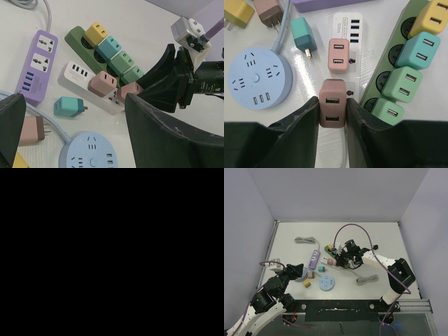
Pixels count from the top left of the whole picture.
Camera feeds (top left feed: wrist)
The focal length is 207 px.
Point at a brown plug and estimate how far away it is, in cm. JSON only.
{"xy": [34, 129], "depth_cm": 33.5}
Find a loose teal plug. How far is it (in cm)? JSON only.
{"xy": [70, 106], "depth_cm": 37.5}
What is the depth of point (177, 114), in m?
0.593
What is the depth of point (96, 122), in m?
0.436
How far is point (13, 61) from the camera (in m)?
0.402
